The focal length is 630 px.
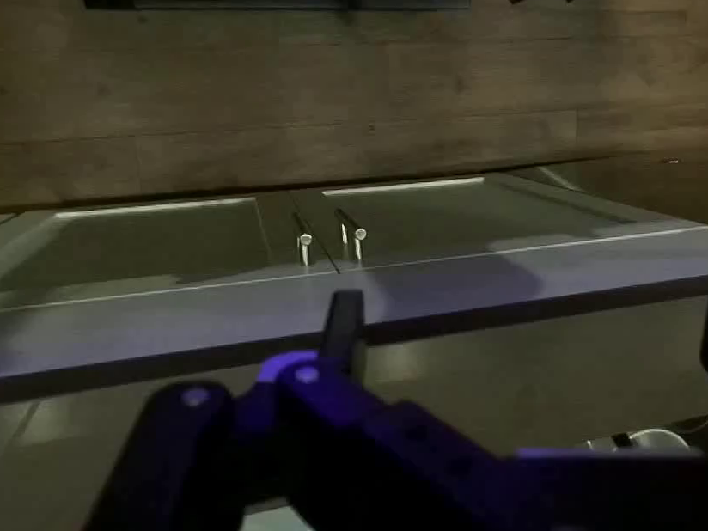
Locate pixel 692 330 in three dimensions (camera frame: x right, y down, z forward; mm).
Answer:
(237, 46, 421)

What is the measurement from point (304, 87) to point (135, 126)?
28.6 centimetres

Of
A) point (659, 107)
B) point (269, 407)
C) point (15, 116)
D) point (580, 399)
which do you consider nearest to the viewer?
point (269, 407)

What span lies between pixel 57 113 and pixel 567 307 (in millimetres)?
924

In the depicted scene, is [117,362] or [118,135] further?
[118,135]

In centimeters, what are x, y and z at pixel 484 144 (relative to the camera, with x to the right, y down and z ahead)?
(25.4, -23.5, 120.3)

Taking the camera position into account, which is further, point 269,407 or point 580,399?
point 580,399

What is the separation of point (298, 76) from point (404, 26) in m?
0.212

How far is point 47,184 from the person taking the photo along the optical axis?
107.2cm

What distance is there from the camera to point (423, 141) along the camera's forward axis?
1.178m

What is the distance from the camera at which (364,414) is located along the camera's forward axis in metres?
0.101

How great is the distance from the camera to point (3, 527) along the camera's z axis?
1.191 ft

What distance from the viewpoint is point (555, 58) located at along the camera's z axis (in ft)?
3.918

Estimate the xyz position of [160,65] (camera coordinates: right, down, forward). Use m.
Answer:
(-0.312, -0.326, 1.061)

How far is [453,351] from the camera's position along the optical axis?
1.285 ft

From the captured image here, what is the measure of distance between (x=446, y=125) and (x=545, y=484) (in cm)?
114.6

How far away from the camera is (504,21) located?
1.159 m

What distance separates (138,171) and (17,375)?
2.539 feet

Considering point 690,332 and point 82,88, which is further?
point 82,88

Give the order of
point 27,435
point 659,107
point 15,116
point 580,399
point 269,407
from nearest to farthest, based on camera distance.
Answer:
point 269,407 < point 27,435 < point 580,399 < point 15,116 < point 659,107

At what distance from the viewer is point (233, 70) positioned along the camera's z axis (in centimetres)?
108.5

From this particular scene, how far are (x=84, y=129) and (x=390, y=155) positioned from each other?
0.510 m

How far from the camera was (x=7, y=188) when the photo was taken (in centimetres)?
106.4
